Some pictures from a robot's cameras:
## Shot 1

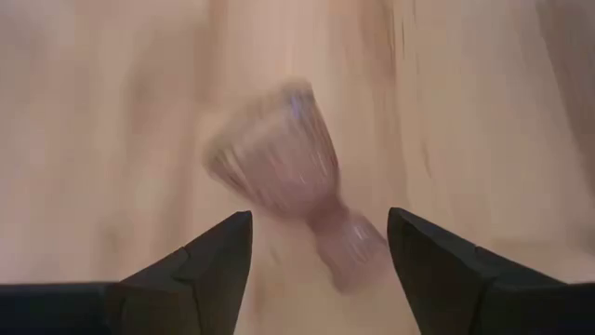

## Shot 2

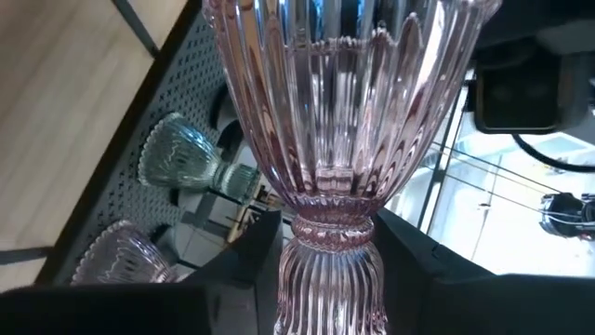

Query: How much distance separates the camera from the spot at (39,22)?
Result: 0.259 metres.
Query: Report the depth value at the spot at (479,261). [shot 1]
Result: 0.067 metres.
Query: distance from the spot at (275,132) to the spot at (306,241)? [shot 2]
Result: 0.031 metres.
